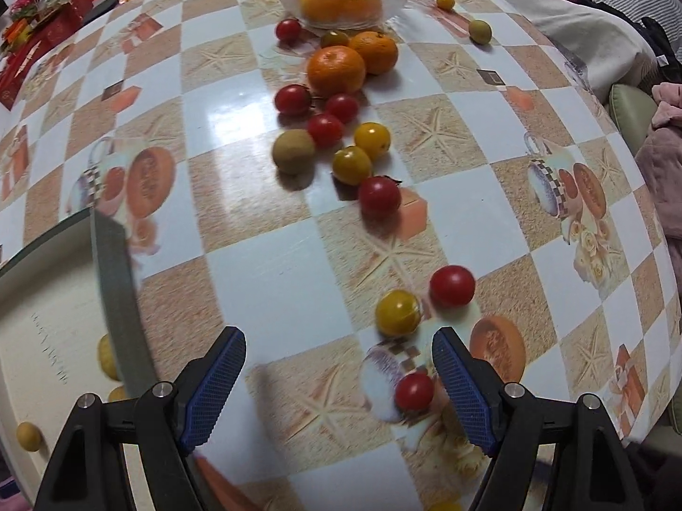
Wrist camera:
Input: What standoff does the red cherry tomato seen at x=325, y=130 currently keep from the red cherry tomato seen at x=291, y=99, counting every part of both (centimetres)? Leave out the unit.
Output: 1.3
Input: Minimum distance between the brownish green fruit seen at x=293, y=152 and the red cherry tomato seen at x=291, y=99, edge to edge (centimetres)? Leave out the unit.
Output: 2.2
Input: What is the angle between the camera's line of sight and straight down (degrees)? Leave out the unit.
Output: 13
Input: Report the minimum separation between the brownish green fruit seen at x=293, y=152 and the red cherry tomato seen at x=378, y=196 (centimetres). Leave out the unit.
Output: 2.9
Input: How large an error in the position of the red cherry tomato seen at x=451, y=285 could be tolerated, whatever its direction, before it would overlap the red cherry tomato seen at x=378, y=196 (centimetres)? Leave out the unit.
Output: 3.7
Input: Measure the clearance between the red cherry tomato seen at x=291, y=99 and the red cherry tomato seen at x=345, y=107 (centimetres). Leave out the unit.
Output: 1.0
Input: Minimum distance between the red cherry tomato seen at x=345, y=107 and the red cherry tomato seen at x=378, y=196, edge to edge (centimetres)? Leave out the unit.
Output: 4.6
